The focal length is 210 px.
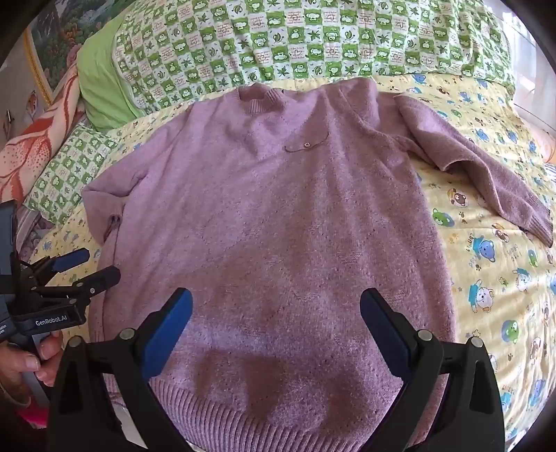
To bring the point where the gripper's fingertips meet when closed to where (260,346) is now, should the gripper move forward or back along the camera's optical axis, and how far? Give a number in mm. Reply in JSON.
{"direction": "forward", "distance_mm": 20}

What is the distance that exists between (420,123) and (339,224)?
0.203 metres

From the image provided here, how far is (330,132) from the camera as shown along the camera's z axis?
0.292 meters

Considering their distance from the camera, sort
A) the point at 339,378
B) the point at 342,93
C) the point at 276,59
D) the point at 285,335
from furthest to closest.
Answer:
the point at 276,59, the point at 342,93, the point at 285,335, the point at 339,378

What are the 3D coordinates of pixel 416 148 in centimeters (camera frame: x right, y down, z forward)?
(18.9, -10.8, 22.7)

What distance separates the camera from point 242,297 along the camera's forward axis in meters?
0.179

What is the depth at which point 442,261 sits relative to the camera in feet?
0.467

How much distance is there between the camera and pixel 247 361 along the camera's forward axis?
14.8cm

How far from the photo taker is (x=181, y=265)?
228mm

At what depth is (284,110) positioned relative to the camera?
311 millimetres

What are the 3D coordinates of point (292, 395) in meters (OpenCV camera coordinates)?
(0.012, 0.119, 0.118)

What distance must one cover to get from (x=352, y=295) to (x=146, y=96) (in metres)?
0.698

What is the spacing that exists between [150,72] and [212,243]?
0.529 metres

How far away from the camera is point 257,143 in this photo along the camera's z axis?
0.323 m

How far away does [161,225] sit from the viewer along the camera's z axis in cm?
27.4

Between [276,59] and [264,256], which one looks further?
[276,59]

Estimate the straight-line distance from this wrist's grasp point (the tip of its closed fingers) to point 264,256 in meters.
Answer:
0.082

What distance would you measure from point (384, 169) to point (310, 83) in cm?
30.4

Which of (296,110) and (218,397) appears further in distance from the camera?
(296,110)

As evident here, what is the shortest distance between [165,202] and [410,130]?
386 mm

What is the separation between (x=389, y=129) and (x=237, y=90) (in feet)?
1.053

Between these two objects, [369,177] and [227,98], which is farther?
[227,98]

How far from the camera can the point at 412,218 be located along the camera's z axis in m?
0.180

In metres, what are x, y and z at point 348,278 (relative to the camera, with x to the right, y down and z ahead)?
(0.061, 0.041, 0.167)

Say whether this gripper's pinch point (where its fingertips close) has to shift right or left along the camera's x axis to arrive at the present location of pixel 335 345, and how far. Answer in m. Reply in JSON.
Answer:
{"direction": "right", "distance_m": 0.040}

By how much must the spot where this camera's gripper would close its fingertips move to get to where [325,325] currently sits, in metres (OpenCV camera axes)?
(0.035, 0.034, 0.012)

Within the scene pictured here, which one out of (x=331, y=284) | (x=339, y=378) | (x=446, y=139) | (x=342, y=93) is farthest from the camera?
(x=342, y=93)
